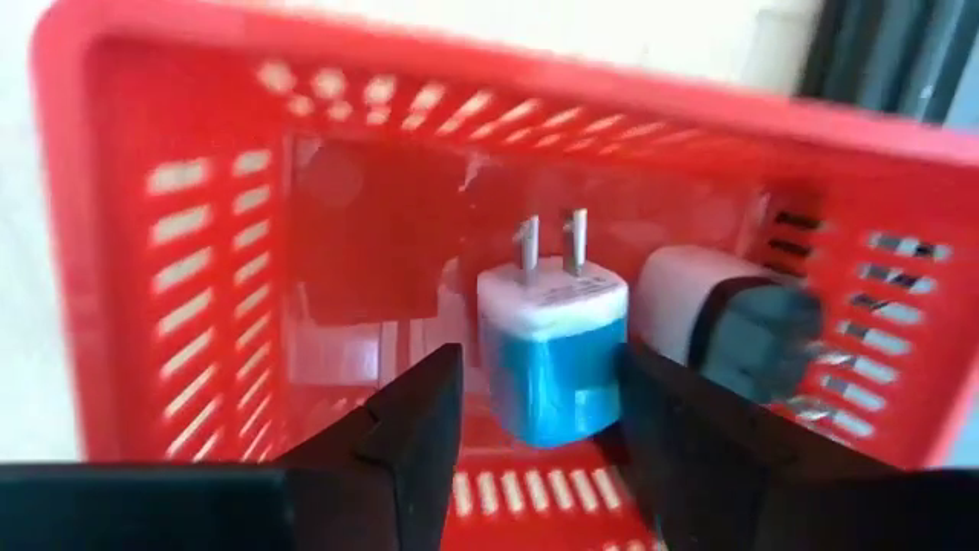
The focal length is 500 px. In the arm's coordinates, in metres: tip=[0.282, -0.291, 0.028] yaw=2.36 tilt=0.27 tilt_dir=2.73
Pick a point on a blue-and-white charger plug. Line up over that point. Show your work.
Blue-and-white charger plug: pixel (549, 360)
Spot straight below the gripper: (540, 363)
Error right in the picture ≈ -0.001 m
Error up in the picture ≈ 0.005 m
Picture right, in the arm's axes = (cos(yaw), sin(yaw)) = (cos(2.36), sin(2.36)) = (-0.710, 0.704)
Picture up, in the arm's axes = (-sin(yaw), cos(yaw)) = (-0.704, -0.710)
Move = error right × picture right + error up × picture up = -0.001 × (-0.710, 0.704) + 0.005 × (-0.704, -0.710) = (-0.003, -0.004) m
Target = tip + move = (0.282, -0.291) + (-0.003, -0.004) = (0.279, -0.295) m
Length of the move = √((-0.003)² + (-0.004)²) = 0.005 m
Lined up before moving (within 0.02 m)? 0.005 < 0.02, so yes
